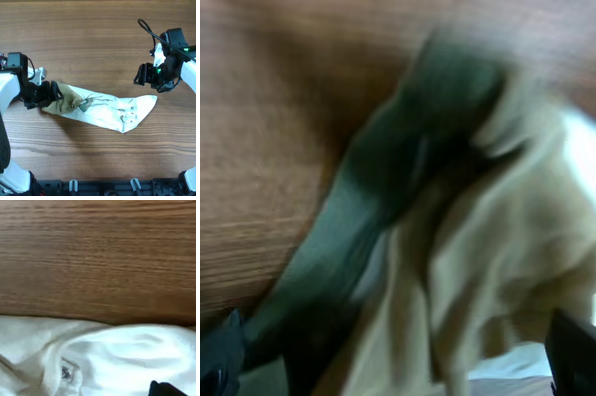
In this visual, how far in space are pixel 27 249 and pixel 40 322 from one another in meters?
0.048

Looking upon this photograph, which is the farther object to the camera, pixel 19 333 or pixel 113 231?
pixel 19 333

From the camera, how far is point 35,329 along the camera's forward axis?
0.199 metres

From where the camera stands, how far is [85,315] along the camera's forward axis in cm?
19.1

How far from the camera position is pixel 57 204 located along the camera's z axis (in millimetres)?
168

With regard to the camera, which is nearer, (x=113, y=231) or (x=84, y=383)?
(x=113, y=231)

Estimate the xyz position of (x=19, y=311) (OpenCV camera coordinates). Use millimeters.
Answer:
(-52, 9, 201)

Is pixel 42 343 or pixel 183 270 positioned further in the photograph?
pixel 42 343

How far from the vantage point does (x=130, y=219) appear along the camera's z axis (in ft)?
0.536

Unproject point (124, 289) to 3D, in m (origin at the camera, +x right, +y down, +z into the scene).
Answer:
(0.014, -0.005, 0.179)

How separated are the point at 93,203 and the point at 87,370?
0.101m

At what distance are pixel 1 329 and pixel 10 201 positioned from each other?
8.4 cm

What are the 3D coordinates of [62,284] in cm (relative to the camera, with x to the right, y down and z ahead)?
(-2.1, -0.8, 18.6)

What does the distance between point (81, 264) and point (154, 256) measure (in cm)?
4.0

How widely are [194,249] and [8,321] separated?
0.121 metres

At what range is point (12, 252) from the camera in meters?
0.185

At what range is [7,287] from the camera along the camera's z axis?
0.642ft

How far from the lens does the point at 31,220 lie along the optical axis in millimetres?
175

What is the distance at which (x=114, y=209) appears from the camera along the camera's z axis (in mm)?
163

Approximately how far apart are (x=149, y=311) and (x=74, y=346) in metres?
0.050

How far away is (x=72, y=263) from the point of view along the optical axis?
18.0 centimetres
